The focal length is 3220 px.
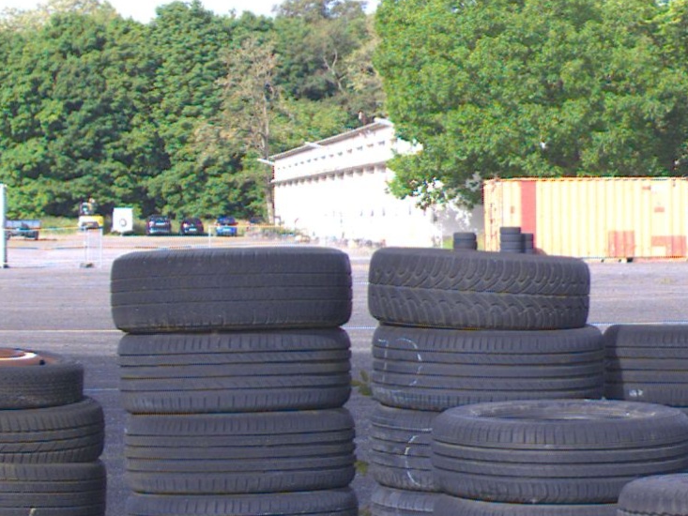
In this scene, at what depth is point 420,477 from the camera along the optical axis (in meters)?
8.78

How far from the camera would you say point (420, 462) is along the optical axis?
8.79 metres

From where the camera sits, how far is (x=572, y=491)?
7306mm

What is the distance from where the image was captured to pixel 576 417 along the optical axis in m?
8.73

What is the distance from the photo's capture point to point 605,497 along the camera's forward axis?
7.29 meters

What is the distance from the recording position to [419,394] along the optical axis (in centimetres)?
878
